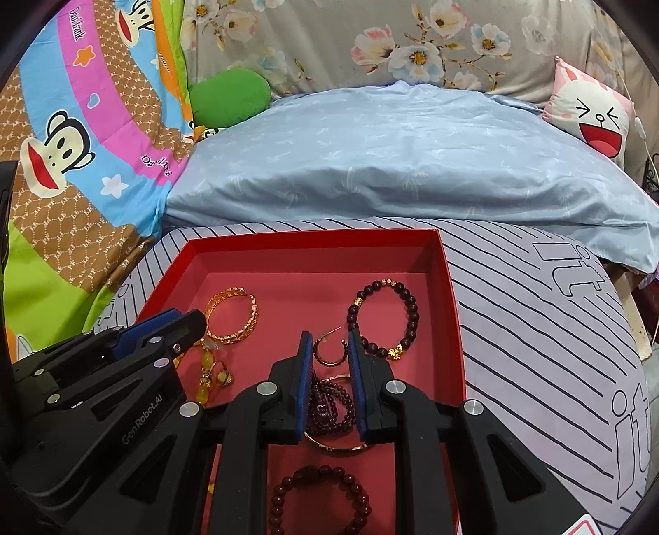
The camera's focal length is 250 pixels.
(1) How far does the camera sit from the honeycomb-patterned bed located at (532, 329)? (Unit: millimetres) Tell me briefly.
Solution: No honeycomb-patterned bed in view, so I can't say.
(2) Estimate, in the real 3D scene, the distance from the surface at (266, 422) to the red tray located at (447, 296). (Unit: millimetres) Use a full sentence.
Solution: Measured point to point, the surface at (266, 422) and the red tray located at (447, 296) are 129 mm apart.
